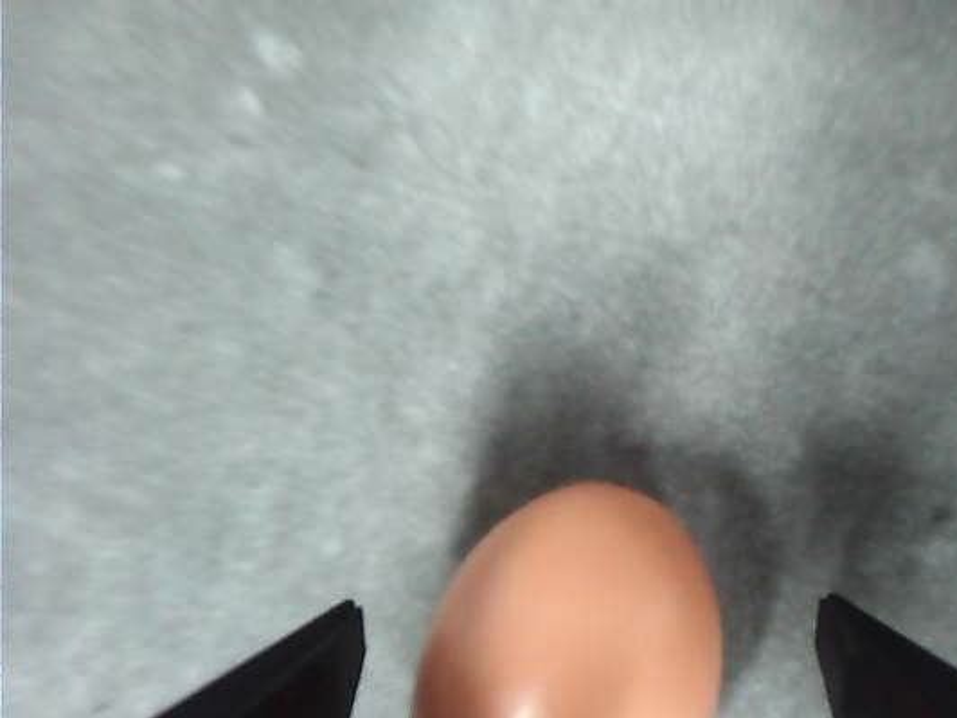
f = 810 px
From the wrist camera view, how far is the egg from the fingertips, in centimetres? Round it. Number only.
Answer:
2
